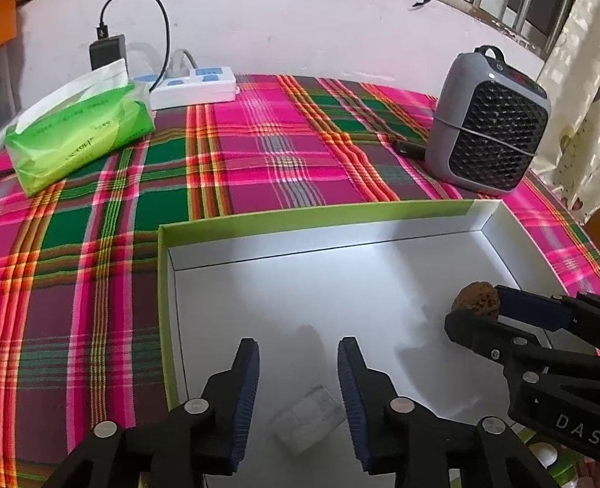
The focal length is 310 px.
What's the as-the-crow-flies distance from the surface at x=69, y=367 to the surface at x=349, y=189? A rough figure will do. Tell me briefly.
About 9 in.
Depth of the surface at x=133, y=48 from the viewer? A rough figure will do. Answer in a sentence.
The surface at x=133, y=48 sits about 14 in away.
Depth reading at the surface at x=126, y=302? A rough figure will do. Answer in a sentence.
The surface at x=126, y=302 sits about 6 in away.
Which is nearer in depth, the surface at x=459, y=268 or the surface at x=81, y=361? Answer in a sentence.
The surface at x=81, y=361 is in front.
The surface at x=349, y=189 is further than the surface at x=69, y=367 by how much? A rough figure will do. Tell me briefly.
About 5 in.
